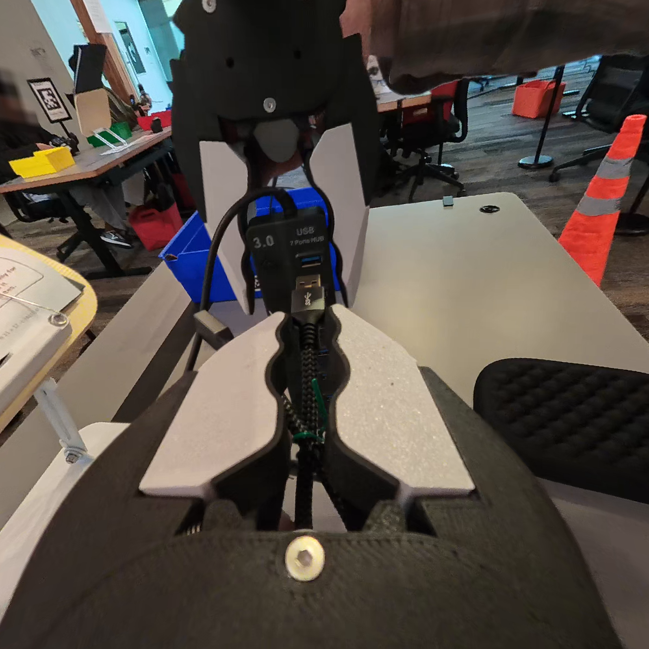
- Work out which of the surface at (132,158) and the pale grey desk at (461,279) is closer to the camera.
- the pale grey desk at (461,279)
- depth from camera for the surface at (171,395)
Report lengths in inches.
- approximately 3.2in
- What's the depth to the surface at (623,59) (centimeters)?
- approximately 201.8cm
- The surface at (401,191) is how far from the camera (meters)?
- approximately 2.701m
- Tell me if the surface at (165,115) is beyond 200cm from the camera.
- yes
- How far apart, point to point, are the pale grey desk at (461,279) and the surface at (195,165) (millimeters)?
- approximately 429mm
